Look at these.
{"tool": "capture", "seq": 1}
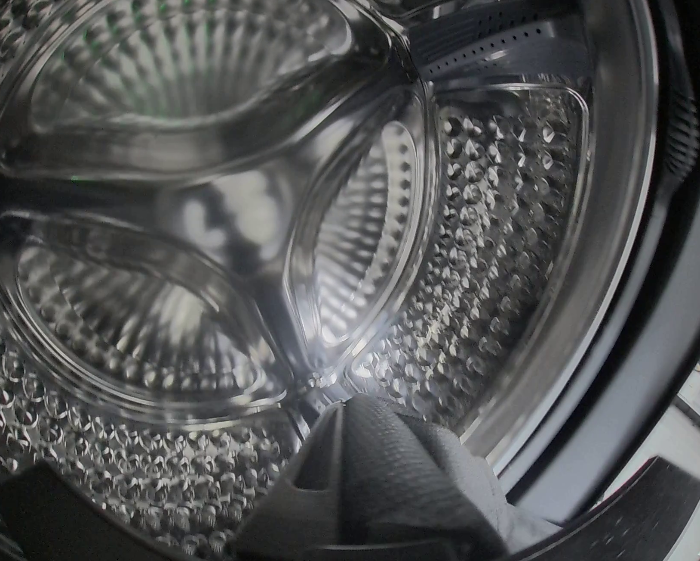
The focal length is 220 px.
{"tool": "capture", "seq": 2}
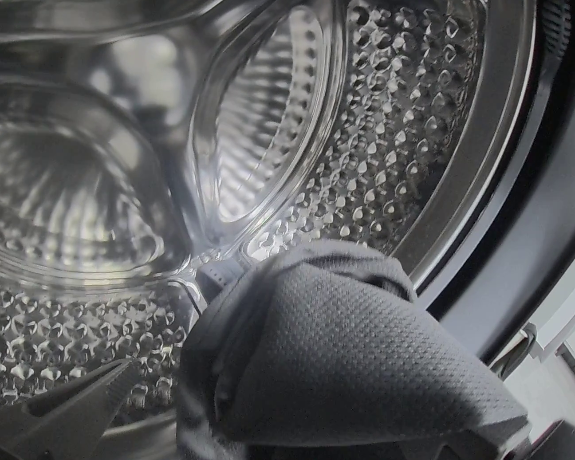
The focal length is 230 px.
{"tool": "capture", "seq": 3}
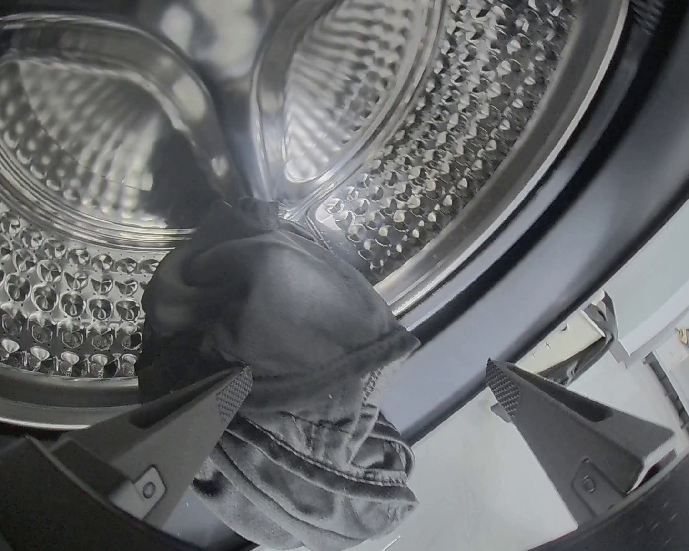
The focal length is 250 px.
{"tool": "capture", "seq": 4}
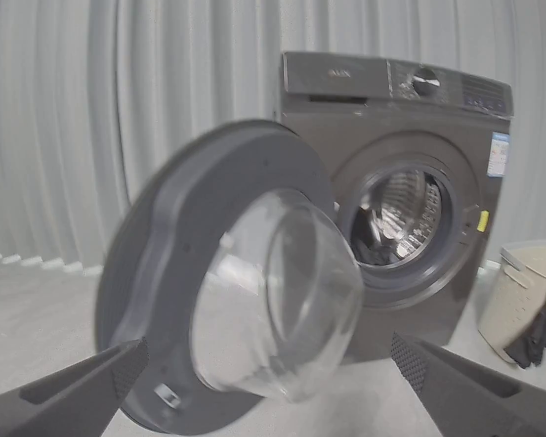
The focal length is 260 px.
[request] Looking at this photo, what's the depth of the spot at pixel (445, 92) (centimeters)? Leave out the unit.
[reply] 45.6
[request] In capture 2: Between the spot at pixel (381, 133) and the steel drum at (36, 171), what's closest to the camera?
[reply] steel drum at (36, 171)
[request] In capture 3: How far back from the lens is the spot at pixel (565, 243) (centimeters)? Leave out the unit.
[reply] 10.9
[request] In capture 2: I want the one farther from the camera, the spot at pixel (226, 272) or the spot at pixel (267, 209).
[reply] spot at pixel (267, 209)
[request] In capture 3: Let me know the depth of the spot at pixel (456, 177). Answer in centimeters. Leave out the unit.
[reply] 24.7
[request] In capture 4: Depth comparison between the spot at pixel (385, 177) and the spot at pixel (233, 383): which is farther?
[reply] spot at pixel (385, 177)
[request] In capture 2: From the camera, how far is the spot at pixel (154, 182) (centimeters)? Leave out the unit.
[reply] 19.9
